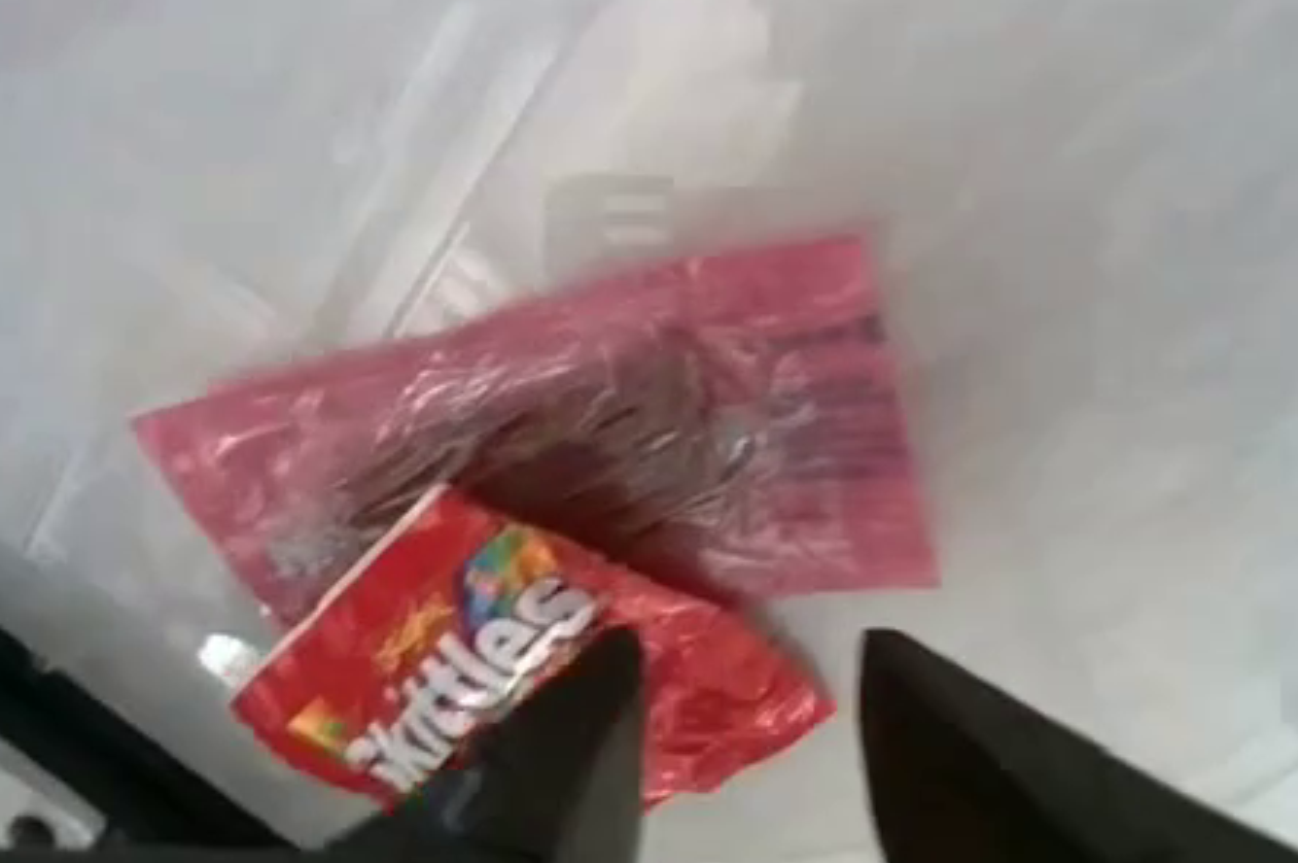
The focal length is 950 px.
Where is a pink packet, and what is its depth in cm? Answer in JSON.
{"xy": [628, 430], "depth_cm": 13.2}
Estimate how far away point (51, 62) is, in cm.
13.3
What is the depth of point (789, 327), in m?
0.13
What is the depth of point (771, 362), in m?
0.13
